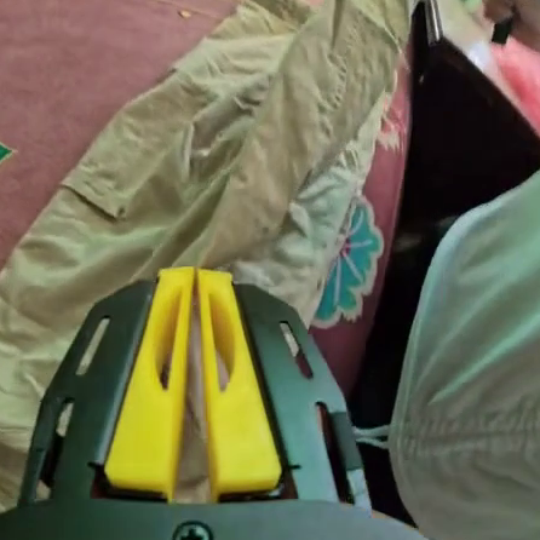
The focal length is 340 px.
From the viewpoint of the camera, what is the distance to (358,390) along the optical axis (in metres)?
0.402

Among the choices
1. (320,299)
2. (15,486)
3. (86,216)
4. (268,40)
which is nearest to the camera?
(15,486)

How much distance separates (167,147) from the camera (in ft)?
1.156

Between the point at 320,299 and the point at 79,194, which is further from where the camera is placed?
the point at 320,299

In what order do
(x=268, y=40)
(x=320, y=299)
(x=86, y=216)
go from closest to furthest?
(x=86, y=216)
(x=320, y=299)
(x=268, y=40)

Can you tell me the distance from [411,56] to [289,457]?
923 millimetres

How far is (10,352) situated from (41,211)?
14.3cm

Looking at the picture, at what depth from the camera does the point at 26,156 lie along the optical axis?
29.4 cm

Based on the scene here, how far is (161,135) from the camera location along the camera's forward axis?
0.354 m

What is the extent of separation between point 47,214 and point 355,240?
0.364 meters

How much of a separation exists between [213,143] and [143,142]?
7.9 centimetres

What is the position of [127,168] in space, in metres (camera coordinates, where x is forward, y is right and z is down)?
(0.329, -0.146, -0.108)

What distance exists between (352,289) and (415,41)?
72.5cm

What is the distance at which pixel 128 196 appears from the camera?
322 mm

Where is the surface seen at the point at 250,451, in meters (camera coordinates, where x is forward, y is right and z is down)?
(0.066, -0.003, 0.038)

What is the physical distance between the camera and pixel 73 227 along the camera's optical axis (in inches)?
11.42

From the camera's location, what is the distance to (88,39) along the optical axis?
1.222 ft

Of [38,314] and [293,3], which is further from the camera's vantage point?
[293,3]

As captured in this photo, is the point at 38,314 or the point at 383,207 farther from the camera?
the point at 383,207

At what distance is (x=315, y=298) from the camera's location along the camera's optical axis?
1.194ft

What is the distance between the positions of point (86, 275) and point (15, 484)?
19.5cm

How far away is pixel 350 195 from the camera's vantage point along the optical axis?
15.92 inches

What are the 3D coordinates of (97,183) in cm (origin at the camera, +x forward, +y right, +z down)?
(31.1, -17.2, -9.0)
